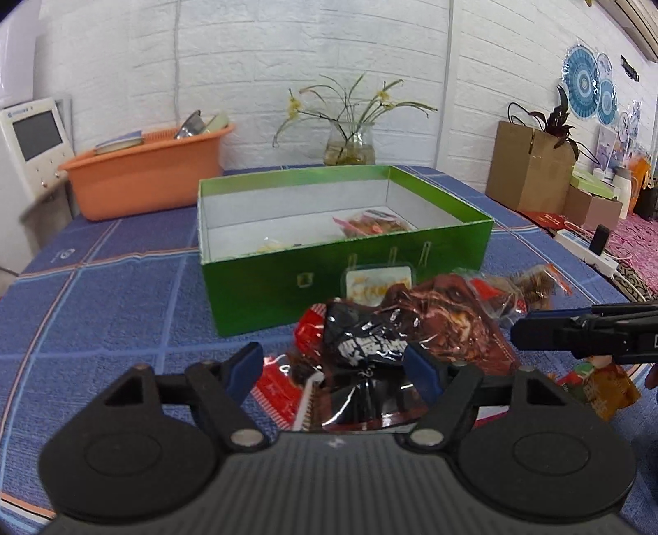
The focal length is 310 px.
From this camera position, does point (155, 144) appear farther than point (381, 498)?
Yes

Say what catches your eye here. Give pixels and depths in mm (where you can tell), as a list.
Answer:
- open green box (287, 283): 224 mm
- pink-edged packet (374, 224)
- brown paper bag (526, 164): 695 mm
- orange basin (148, 173): 382 mm
- power strip (584, 247): 561 mm
- black packet (361, 346): 178 mm

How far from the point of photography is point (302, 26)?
0.517m

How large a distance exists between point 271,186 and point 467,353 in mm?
312

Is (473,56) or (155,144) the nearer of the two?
(155,144)

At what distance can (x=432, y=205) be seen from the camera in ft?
1.227

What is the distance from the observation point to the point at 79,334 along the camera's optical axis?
0.204 meters

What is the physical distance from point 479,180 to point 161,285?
2.979 ft

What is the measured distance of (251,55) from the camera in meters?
0.529

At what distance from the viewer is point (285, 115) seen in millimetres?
630

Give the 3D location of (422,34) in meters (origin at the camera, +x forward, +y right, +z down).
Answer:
(0.578, 0.210, -0.604)

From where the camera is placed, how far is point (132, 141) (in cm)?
42.3

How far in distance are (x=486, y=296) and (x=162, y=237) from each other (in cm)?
39.0

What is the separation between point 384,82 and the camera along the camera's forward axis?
63.8cm

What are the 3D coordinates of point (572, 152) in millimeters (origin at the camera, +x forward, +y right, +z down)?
(653, 685, -356)

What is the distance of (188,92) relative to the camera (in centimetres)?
53.4

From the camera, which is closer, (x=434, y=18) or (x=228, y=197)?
(x=228, y=197)

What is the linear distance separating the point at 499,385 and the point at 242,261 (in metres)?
0.169
